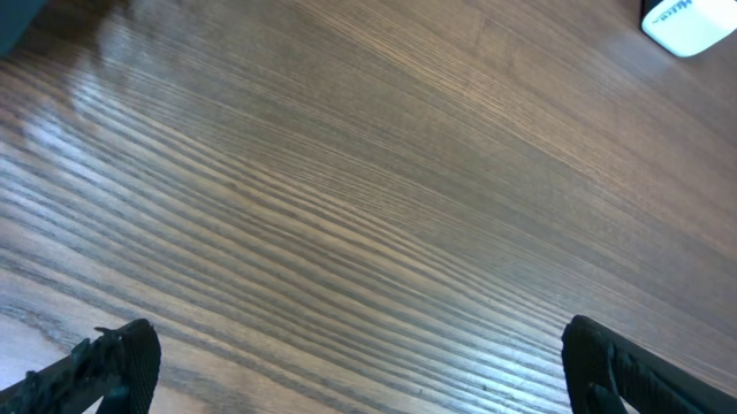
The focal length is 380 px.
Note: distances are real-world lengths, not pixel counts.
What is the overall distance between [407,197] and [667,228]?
285 millimetres

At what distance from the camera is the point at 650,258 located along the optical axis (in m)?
0.341

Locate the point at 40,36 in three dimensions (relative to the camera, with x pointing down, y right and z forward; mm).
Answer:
(-93, -177, 200)

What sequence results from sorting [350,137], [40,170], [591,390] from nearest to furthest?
1. [591,390]
2. [40,170]
3. [350,137]

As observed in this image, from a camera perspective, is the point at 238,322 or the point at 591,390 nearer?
the point at 591,390

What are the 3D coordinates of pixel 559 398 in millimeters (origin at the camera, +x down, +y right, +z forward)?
(138, 137, 268)

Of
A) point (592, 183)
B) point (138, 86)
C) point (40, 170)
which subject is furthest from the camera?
point (592, 183)

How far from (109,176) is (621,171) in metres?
0.411

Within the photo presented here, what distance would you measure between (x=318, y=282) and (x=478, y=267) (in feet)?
0.386

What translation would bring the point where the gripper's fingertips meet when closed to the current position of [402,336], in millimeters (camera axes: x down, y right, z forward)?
(48, 22, 140)

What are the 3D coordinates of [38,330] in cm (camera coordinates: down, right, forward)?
(5.7, -15.3, 17.1)

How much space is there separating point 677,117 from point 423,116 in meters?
0.337

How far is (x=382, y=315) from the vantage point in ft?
0.768

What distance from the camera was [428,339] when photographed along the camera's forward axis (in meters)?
0.241

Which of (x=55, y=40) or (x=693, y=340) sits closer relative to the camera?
(x=55, y=40)

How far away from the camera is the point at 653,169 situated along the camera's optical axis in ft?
1.232

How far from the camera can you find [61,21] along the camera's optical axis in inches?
8.08

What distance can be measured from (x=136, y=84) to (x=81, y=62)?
0.029 m

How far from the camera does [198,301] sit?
0.198 m

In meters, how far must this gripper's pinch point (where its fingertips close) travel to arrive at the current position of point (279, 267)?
0.133

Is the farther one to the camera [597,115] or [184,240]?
[597,115]

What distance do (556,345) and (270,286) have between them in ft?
0.706

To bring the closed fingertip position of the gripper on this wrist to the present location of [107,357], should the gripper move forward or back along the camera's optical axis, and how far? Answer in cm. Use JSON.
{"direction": "back", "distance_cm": 2.2}

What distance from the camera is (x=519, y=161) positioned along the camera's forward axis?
0.309 meters

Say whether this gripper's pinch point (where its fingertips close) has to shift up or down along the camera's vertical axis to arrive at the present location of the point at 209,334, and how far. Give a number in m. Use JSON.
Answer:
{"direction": "down", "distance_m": 0.033}

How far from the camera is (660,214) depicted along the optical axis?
1.188 ft

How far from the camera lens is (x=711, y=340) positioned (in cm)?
34.5
